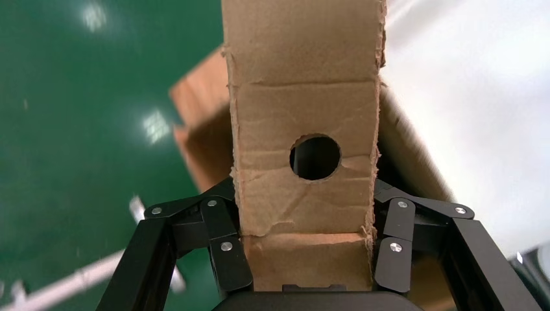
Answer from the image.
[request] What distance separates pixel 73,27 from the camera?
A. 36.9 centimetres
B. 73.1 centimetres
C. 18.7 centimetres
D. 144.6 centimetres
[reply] B
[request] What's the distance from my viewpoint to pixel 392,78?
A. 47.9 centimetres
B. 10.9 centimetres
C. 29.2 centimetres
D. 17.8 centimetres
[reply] A
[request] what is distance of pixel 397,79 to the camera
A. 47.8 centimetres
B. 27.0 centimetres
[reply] A
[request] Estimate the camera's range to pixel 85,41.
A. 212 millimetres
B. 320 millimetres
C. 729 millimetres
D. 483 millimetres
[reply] C
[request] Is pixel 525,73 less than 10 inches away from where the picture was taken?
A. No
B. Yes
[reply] A
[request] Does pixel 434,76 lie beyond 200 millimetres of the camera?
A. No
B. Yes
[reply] B
